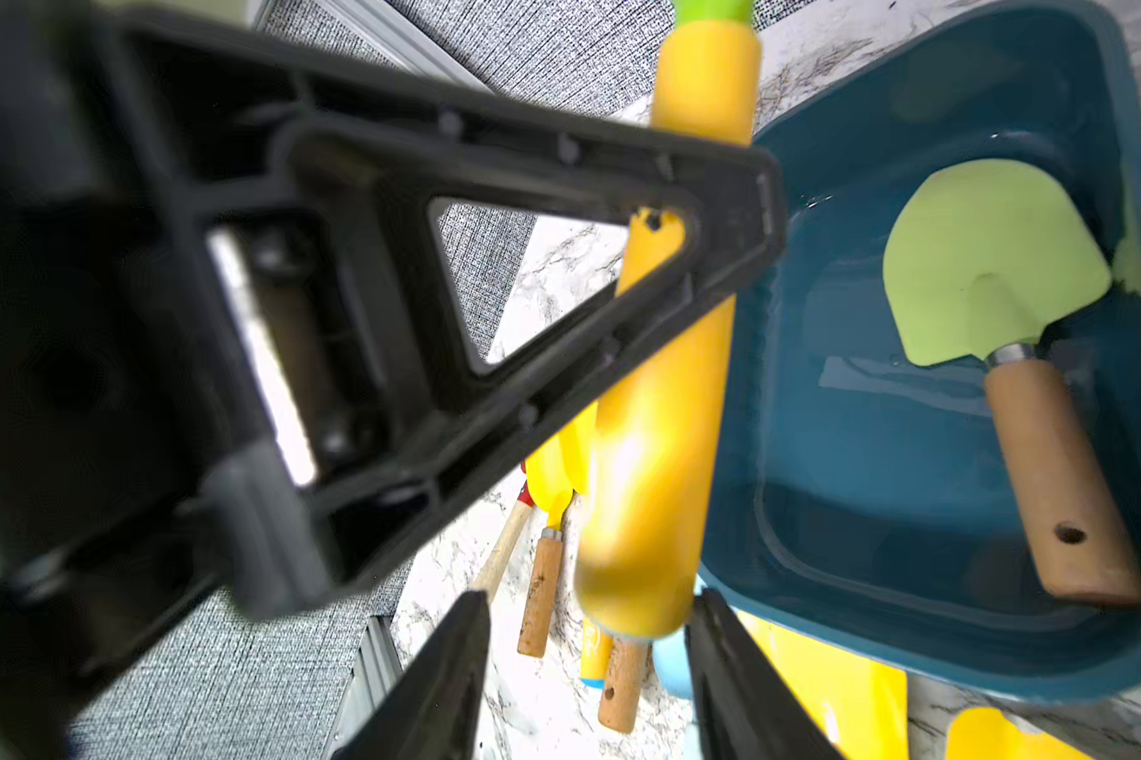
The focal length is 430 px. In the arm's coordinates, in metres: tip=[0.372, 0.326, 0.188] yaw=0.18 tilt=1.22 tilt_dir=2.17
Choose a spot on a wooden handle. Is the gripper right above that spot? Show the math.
Wooden handle: pixel (545, 578)
Where the gripper would land: (815, 641)
Gap right in the image ≈ -0.225 m
Gap up in the image ≈ 0.049 m
Image right, in the arm's axes = (cos(yaw), sin(yaw)) = (cos(0.18), sin(0.18)) = (0.984, 0.179)
Image up, in the arm's axes = (-sin(yaw), cos(yaw)) = (-0.179, 0.984)
Move = gap right · image right + gap up · image up = -0.225 · (0.984, 0.179) + 0.049 · (-0.179, 0.984) = (-0.230, 0.008) m
Target = tip + move = (0.372, 0.326) + (-0.230, 0.008) = (0.142, 0.334) m
Distance to move = √((-0.230)² + 0.008²) = 0.230 m
Lined up (within 0.02 m)? 0.230 ≥ 0.02, so no
